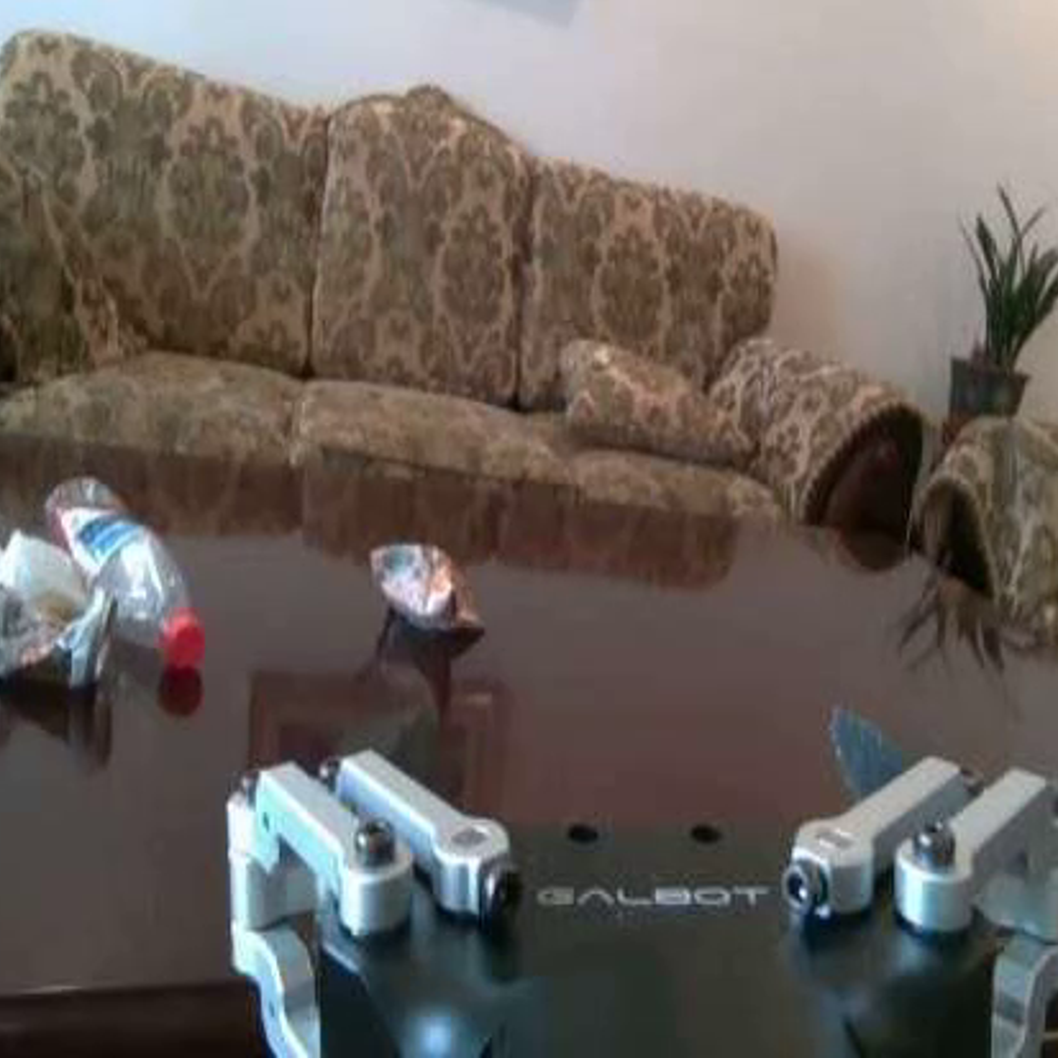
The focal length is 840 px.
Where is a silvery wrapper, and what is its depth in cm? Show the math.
Pixel: (439, 603)
Opposite edges: (380, 587), (470, 587)
Size in the image = 470 - 380 = 90 px
Physical size ≈ 8.0 cm
Depth = focal length · physical size / size in the image = 840 · 8.0 / 90 = 74.7 cm
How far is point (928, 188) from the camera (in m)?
2.676
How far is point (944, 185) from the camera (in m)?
2.685
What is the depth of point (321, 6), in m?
2.163
